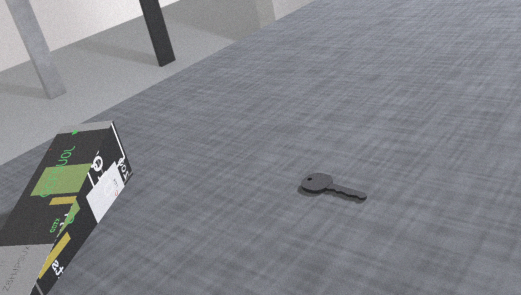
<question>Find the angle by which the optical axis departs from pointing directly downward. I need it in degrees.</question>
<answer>62°</answer>
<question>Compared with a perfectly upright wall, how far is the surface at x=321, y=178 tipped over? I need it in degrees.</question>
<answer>90°</answer>
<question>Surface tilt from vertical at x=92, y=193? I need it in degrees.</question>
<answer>0°</answer>
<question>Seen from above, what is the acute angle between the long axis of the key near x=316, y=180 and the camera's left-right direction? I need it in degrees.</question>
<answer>43°</answer>
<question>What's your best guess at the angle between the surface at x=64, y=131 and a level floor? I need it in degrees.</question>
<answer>15°</answer>
